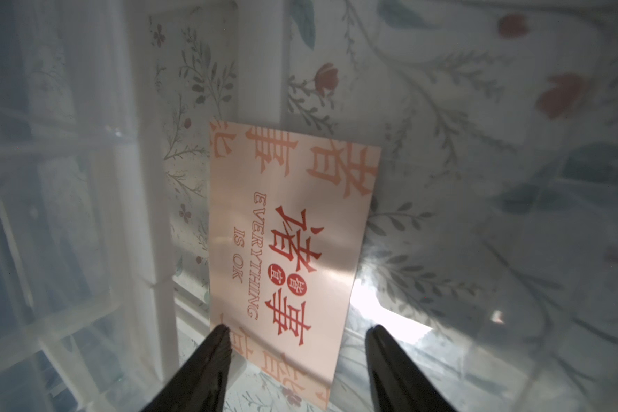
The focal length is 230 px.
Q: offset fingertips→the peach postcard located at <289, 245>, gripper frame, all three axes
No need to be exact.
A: left: 0.01 m, up: 0.01 m, forward: 0.04 m
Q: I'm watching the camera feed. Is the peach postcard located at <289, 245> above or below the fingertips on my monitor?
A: above
